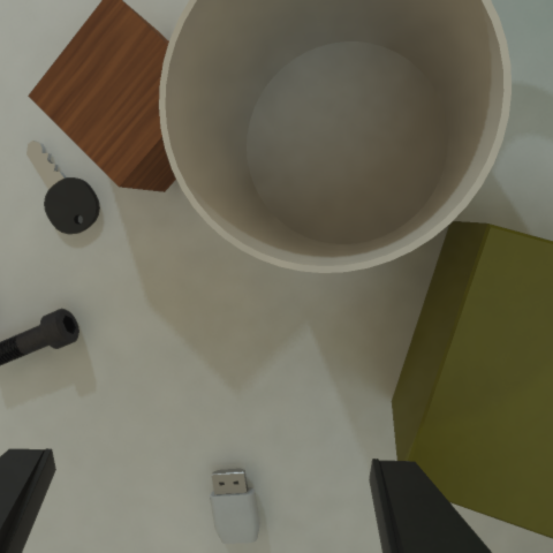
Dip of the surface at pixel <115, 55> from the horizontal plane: 0°
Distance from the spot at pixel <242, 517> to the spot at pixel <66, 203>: 0.15 m
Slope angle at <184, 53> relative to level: 90°
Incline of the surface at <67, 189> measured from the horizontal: 0°
